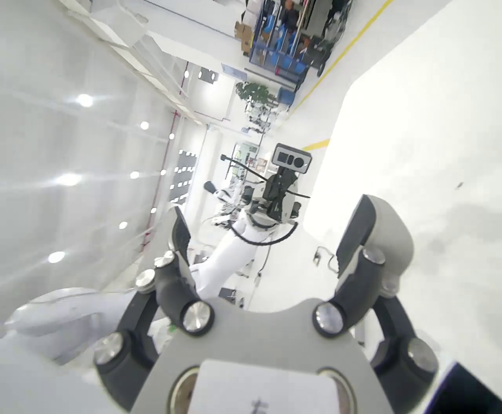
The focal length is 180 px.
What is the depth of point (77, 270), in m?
4.558
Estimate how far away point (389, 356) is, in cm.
6.2
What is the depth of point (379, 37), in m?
1.813
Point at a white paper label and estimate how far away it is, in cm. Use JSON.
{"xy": [225, 387], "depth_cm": 4.3}
